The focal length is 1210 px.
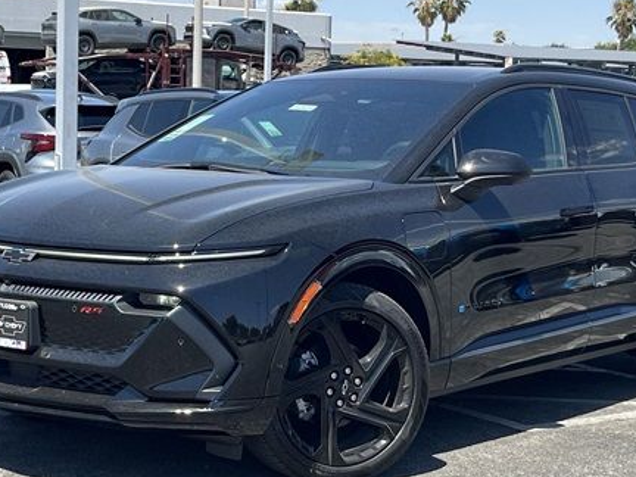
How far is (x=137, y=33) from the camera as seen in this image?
3619cm

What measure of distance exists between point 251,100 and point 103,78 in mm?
27899

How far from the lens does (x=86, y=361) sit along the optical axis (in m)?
4.25

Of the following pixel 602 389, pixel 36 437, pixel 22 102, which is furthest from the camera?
pixel 22 102

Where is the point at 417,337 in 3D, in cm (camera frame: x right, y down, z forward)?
(40, 40, 481)

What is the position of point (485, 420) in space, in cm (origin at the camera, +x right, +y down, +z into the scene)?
(81, 88, 584)

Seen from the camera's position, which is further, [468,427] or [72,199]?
[468,427]

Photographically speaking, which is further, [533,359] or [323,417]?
[533,359]

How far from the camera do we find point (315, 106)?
18.9 feet

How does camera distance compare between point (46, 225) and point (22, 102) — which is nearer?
point (46, 225)

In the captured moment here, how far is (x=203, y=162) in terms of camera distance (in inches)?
218

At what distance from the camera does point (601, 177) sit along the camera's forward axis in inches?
239

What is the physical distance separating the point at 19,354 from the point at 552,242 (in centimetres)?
251

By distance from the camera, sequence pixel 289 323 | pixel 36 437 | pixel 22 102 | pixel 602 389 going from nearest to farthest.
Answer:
pixel 289 323 < pixel 36 437 < pixel 602 389 < pixel 22 102

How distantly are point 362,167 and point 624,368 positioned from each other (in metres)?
2.85

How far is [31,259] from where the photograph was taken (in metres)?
4.43

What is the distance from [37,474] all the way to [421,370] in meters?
1.56

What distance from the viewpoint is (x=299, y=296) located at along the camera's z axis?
4408 millimetres

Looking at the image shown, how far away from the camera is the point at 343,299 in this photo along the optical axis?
4597 mm

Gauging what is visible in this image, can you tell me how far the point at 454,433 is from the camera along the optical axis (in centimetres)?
556

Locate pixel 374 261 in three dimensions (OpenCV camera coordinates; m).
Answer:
(0.22, 0.09, 4.73)

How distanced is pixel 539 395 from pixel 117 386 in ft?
9.61

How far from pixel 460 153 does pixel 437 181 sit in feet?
0.80
